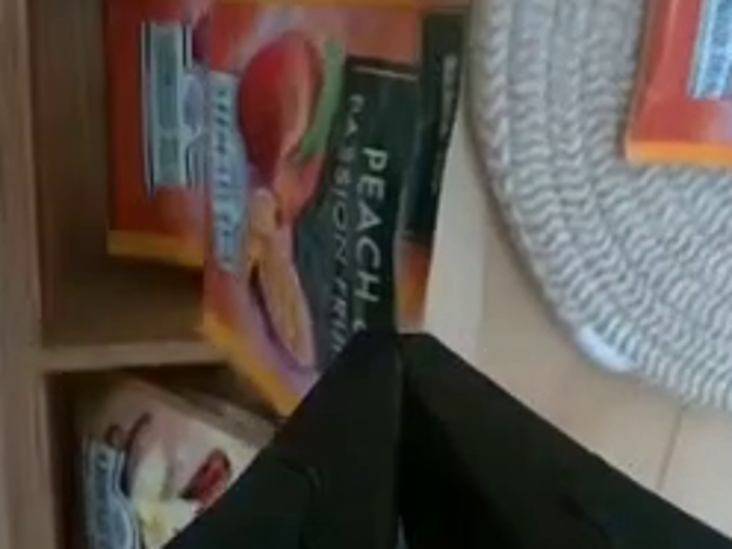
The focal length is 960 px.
Input: Along the viewing direction, how far away is point (87, 337)? A rough figure will do. Don't use digits.
Output: Seventeen centimetres.
Input: I want to know how far point (87, 337) is from point (689, 119). A rough figure will do. Don't use digits.
Output: Fifteen centimetres.
Input: Point (240, 408) is how far from point (518, 464)? A rough figure will do. Don't use digits.
Output: Ten centimetres.
Input: I want to know how far point (240, 544) is from point (639, 456). A rough figure will do. Don't use digits.
Output: Twenty-three centimetres.
Input: I'd like the distance from the camera to point (636, 500). A rough figure will do. Don't use digits.
Output: Seven centimetres.
